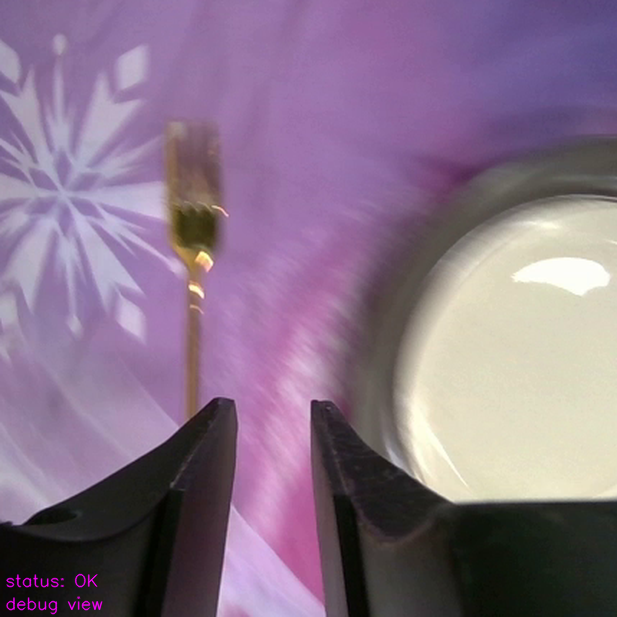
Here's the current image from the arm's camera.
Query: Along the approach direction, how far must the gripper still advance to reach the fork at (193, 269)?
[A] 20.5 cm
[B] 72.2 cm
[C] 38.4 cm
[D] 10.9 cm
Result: [D]
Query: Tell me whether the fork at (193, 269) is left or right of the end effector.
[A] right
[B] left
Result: [B]
